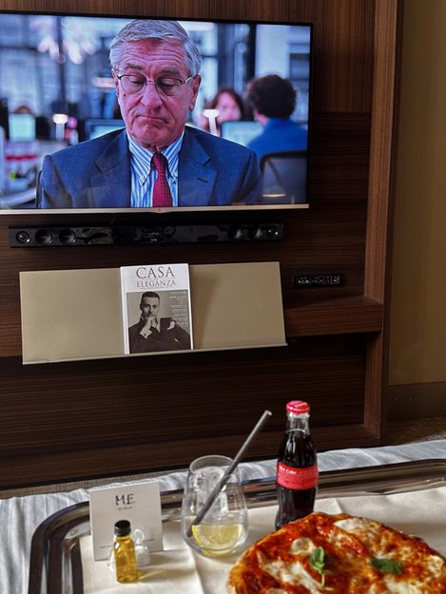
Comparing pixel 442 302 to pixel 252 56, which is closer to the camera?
pixel 252 56

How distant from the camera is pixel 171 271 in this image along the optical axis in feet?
7.68

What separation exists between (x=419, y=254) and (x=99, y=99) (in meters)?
1.54

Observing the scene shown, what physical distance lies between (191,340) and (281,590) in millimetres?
1548

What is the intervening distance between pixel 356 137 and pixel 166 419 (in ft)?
4.44

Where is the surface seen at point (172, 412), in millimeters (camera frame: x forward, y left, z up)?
(2623, 202, -465)

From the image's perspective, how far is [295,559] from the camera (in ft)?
2.91

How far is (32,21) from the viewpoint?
2132mm

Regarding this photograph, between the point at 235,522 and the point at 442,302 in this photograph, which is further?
the point at 442,302

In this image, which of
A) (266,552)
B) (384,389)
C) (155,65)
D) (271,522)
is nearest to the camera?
(266,552)

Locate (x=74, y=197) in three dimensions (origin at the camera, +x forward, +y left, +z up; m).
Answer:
(2.28, 0.52, 0.35)

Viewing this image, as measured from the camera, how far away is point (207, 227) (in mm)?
2435

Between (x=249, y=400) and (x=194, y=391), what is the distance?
0.78 feet

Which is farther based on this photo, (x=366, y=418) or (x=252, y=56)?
(x=366, y=418)

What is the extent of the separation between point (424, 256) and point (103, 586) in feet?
7.64

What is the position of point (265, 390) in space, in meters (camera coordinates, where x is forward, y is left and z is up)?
(2.69, -0.18, -0.38)

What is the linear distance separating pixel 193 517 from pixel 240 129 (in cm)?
167

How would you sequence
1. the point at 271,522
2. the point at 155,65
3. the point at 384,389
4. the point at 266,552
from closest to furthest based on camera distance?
the point at 266,552
the point at 271,522
the point at 155,65
the point at 384,389

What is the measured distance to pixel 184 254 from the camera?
98.4 inches

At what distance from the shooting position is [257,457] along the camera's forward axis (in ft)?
8.32

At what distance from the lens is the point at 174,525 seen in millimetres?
1066

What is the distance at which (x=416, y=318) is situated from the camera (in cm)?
296

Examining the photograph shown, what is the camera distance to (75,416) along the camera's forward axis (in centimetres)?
253
